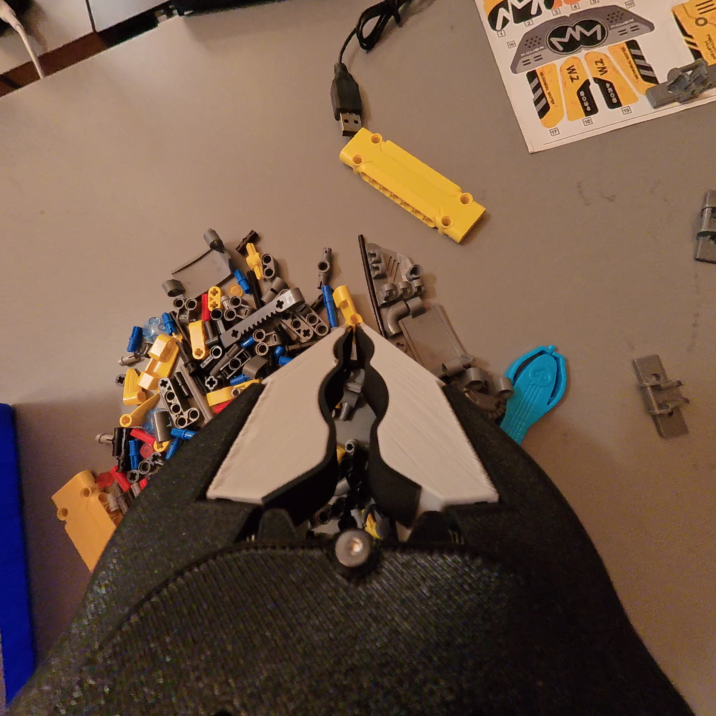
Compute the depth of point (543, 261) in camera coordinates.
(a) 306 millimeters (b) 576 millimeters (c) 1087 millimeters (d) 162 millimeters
(d) 162 millimeters
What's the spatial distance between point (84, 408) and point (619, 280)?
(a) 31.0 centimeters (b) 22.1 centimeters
(a) 31.0 centimeters
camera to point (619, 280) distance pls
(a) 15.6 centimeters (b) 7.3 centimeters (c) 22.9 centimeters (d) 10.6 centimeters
(a) 15.6 centimeters
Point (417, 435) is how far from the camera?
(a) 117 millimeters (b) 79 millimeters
(b) 79 millimeters
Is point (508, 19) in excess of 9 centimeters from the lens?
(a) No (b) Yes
(b) Yes
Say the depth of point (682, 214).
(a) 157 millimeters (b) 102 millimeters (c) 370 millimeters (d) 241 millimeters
(a) 157 millimeters
